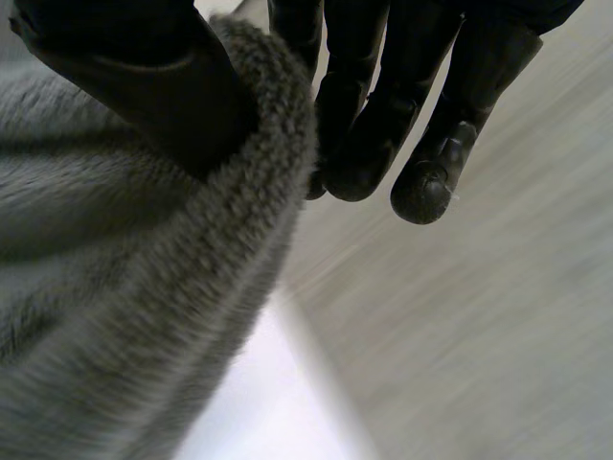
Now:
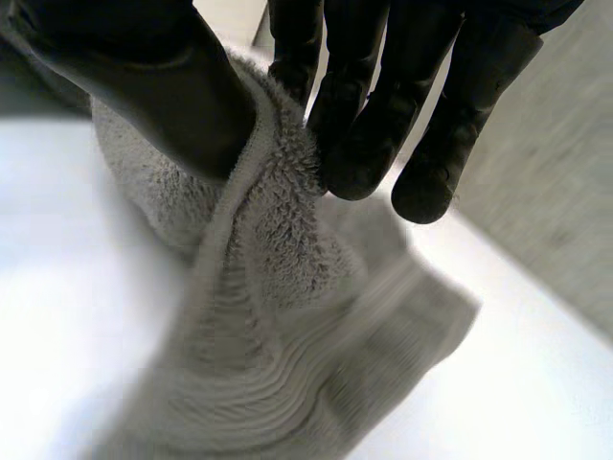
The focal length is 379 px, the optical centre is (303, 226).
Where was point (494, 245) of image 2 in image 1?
[331, 379]
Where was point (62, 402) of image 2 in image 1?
out of view
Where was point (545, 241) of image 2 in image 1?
[375, 390]
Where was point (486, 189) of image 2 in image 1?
[338, 320]
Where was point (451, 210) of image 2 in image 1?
[303, 330]
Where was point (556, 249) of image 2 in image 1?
[383, 402]
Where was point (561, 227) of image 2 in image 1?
[392, 382]
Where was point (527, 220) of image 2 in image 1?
[365, 365]
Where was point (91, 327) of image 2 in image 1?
out of view
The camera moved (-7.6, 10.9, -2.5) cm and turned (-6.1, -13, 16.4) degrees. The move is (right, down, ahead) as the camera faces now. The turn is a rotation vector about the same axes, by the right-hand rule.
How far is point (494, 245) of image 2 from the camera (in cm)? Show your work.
In image 1: (331, 379)
Lens distortion: small
Without the rotation = (331, 379) rotated by (6.1, 13, -16.4) degrees = (455, 315)
Shift in y = 315 - 245 = 70 px
Pixels from centre = 315 - 226 = 89 px
Depth = (focal length · move down - pixels from centre · move ahead) / shift = (379 · 10.9 - 89 · (-2.5)) / 70 = (4131.1 - (-222.5)) / 70 = 4353.6 / 70 = 62.2 cm
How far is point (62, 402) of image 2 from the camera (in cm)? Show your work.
In image 1: out of view, so can't triangulate
Estimated depth ≈ 21.3 cm
